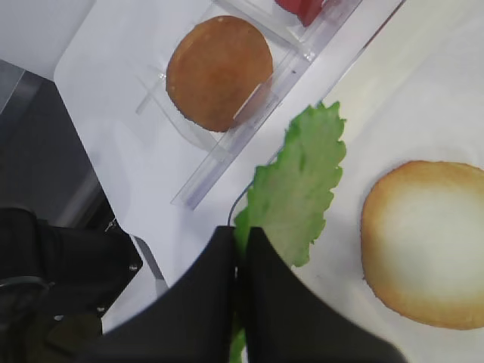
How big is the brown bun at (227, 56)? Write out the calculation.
True span: about 9.1 cm
Endpoints: (183, 114), (251, 25)
Apparent span = sqrt((251 - 183)^2 + (114 - 25)^2) = 112 px
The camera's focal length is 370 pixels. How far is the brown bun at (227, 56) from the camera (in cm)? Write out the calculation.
Depth = focal length * true span / apparent span = 370 * 9.1 / 112 = 30.1 cm
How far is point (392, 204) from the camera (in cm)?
23.7
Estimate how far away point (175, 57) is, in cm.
28.2
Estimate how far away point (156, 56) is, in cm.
48.3
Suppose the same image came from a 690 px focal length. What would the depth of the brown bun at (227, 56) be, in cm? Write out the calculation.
Depth = focal length * true span / apparent span = 690 * 9.1 / 112 = 56.1 cm
